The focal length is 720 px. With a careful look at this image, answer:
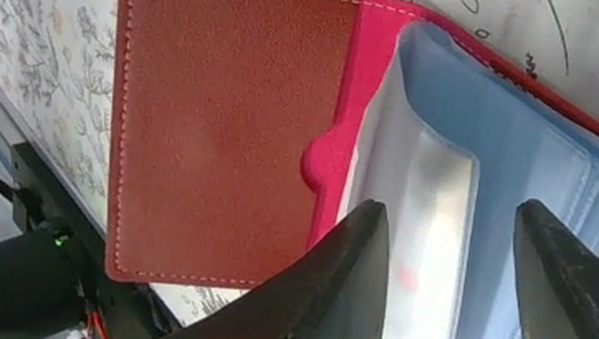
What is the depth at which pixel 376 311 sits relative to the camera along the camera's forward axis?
0.414 ft

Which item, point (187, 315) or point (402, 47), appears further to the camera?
point (187, 315)

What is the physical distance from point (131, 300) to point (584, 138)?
322 millimetres

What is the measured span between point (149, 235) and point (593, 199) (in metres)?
0.13

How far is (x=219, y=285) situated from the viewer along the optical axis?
0.762 feet

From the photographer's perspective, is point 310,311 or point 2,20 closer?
point 310,311

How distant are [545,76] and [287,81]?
7.0 centimetres

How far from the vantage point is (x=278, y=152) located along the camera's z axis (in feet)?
0.68

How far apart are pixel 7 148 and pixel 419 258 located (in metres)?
0.44

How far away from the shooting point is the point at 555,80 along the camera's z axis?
15.8 centimetres

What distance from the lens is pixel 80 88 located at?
0.41 metres

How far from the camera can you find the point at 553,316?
0.278 ft

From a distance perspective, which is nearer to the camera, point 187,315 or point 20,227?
point 187,315

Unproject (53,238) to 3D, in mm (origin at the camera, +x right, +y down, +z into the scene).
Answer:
(-138, 39, 456)

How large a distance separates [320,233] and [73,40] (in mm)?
235

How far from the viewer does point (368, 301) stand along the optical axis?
0.383 feet

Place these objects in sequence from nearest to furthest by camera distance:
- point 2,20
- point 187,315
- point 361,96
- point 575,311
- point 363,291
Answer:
point 575,311
point 363,291
point 361,96
point 187,315
point 2,20

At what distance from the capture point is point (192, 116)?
201 mm

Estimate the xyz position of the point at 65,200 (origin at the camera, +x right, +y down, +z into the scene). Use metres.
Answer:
(-0.138, 0.018, 0.476)

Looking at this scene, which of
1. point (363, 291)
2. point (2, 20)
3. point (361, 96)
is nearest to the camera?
point (363, 291)

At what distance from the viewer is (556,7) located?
0.497 ft

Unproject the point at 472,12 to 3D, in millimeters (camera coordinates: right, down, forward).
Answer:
(43, -39, 172)
